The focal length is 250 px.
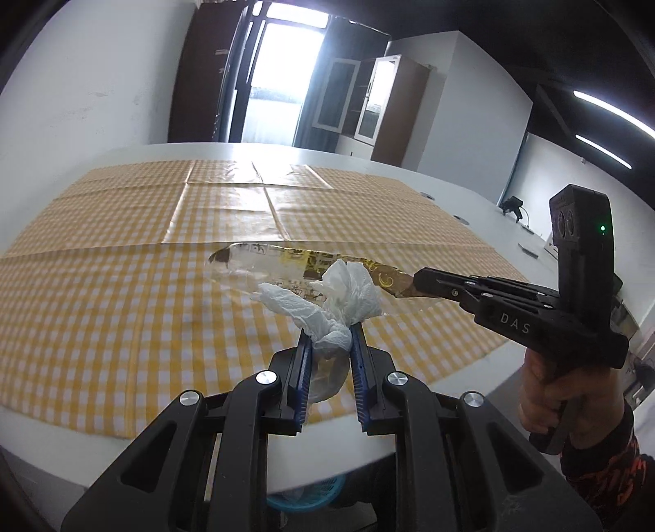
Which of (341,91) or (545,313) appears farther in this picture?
(341,91)

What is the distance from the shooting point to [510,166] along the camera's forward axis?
8.607 feet

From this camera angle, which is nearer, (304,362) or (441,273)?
(304,362)

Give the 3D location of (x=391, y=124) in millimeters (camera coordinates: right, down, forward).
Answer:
(626, -1520, 2249)

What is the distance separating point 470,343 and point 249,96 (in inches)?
140.66

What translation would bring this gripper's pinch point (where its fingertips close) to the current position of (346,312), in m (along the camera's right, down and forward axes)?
(0.009, -0.013, 0.003)

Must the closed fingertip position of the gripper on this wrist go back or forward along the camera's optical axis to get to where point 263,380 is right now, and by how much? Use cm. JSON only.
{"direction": "back", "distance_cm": 5.0}

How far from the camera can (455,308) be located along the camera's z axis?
0.347 m

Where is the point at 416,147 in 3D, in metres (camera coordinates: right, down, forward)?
(0.906, -1.308, 2.345)

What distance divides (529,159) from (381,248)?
589.9 cm

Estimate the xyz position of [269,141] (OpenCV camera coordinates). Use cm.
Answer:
(-89.0, -187.8, 324.7)

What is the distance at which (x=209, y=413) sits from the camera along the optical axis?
0.069m

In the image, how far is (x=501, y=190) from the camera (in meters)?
2.831

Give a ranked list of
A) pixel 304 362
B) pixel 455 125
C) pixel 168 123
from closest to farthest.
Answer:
pixel 304 362 → pixel 168 123 → pixel 455 125

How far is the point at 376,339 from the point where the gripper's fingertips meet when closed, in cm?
15.0

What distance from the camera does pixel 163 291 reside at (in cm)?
23.9

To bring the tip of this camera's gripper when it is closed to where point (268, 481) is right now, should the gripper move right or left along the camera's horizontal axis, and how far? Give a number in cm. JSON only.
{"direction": "left", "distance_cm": 4.3}

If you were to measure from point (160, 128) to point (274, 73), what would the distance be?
6.596ft

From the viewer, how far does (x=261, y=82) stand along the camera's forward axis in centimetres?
264.4

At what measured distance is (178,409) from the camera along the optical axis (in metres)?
0.065

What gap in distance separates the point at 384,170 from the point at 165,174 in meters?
0.939

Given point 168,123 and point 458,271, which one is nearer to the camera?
point 458,271

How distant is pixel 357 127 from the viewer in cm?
258.9

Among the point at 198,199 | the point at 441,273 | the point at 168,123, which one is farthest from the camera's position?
the point at 168,123

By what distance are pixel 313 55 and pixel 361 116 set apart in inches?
49.56

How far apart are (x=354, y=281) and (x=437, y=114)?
265.2 centimetres

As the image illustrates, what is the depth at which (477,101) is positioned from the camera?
6.423 feet
